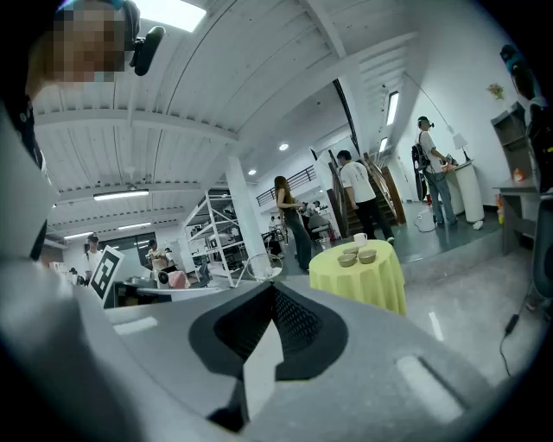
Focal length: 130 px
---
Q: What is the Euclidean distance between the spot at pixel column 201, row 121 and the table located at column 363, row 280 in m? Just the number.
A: 2.50
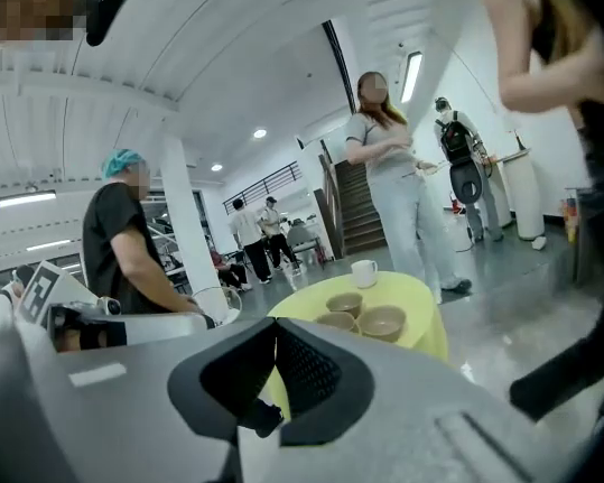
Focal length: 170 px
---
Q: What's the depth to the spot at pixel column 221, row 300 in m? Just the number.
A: 1.69
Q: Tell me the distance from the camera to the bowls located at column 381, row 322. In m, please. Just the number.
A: 0.38
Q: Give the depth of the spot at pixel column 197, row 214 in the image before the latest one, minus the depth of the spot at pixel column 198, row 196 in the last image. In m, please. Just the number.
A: -3.63
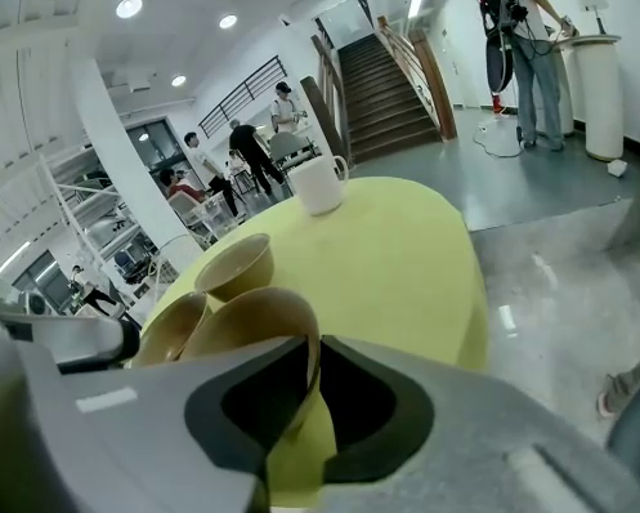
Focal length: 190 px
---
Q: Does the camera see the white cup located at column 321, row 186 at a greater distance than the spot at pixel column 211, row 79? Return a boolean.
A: false
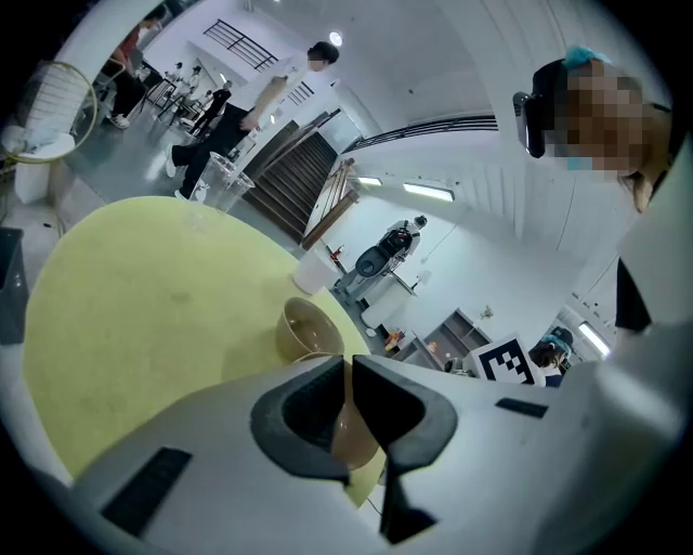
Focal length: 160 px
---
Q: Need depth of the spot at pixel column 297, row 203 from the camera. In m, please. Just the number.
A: 2.80
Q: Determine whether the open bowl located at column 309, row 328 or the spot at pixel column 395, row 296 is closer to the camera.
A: open bowl located at column 309, row 328
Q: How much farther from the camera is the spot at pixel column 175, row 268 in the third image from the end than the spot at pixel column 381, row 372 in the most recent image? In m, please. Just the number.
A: 1.57
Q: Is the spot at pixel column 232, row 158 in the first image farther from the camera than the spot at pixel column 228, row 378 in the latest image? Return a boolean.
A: true
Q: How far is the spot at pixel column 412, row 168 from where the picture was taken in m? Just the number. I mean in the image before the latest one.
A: 1.55
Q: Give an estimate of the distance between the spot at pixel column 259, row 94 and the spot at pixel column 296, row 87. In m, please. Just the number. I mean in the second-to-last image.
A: 3.97
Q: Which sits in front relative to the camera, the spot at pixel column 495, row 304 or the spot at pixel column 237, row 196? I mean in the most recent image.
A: spot at pixel column 237, row 196
